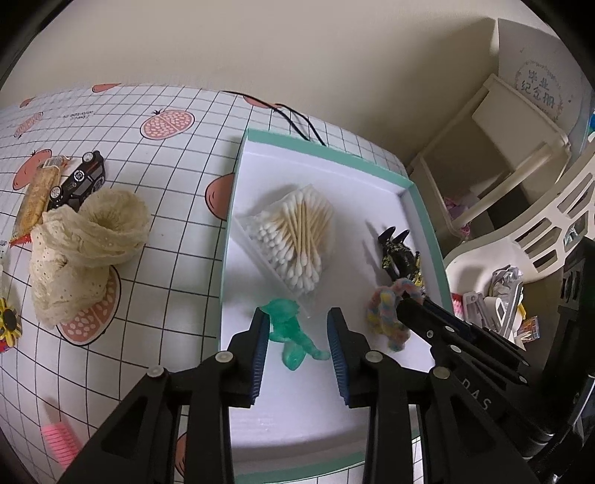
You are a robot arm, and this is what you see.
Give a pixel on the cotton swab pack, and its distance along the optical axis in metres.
(293, 242), 0.166 metres
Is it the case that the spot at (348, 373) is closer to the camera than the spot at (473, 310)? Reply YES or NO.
YES
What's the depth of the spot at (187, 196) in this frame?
Roughly 0.180 metres
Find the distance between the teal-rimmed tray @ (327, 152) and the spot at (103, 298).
Roughly 0.257 metres
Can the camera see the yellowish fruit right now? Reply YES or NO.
NO
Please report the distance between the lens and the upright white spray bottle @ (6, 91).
I'd need a view that shows the upright white spray bottle, and this one doesn't.
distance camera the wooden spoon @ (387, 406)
This photo doesn't show any wooden spoon.
